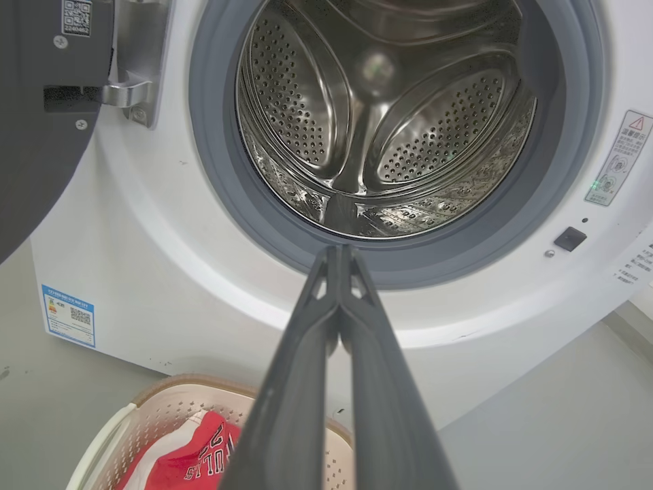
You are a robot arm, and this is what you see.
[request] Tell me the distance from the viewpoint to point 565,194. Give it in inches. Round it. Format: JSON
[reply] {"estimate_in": 12}
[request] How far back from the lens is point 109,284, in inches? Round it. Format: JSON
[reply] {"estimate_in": 16}
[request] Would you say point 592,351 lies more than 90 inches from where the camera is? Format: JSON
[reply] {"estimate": false}
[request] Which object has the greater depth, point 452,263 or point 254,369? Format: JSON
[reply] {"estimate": "point 254,369"}
